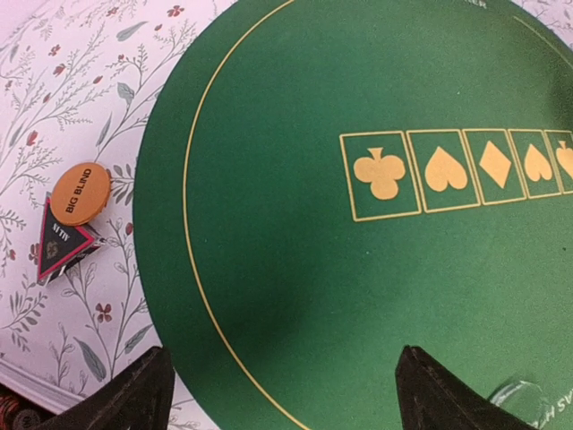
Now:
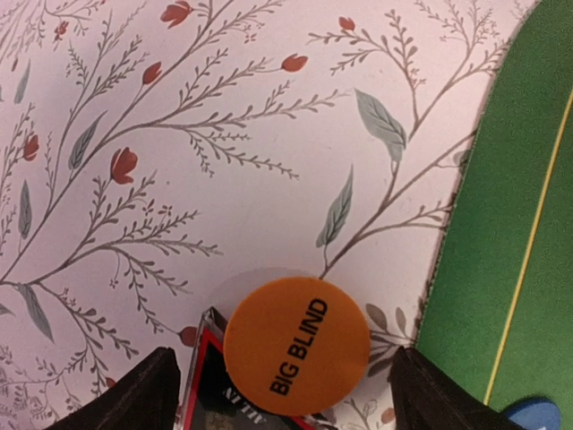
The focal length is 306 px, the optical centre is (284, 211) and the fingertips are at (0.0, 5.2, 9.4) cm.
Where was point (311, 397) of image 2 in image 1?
[82, 211]
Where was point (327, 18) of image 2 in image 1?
[113, 57]
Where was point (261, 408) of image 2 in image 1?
[63, 223]
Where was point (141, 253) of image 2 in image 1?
[34, 172]
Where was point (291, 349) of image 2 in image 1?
[75, 191]
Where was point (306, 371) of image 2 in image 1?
[80, 199]
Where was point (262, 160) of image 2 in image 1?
[81, 119]
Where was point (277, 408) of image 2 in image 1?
[68, 219]
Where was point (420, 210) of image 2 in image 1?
[137, 120]
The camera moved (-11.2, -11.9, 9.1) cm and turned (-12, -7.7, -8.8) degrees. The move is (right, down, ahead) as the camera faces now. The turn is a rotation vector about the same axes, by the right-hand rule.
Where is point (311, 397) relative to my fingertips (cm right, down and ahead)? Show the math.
Same point in image 1: (82, 211)
Lens distortion: too large to triangulate
Estimated depth ≈ 8.8 cm
Right of the camera ≈ 0.9 cm
Down from the camera ≈ 6.1 cm
From the fingertips = (right, down, depth) - fingertips = (0.9, 6.1, 8.8) - (0.0, 5.2, 9.4) = (0.9, 0.9, -0.6) cm
Would the fingertips close on that exact spot? yes
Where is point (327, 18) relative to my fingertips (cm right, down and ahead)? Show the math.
Same point in image 1: (113, 57)
Lens distortion: too large to triangulate
Estimated depth ≈ 10.4 cm
Right of the camera ≈ 1.7 cm
Down from the camera ≈ -7.6 cm
From the fingertips = (right, down, depth) - fingertips = (1.7, -7.6, 10.4) - (0.0, 5.2, 9.4) = (1.7, -12.8, 1.0) cm
Would the fingertips close on that exact spot? no
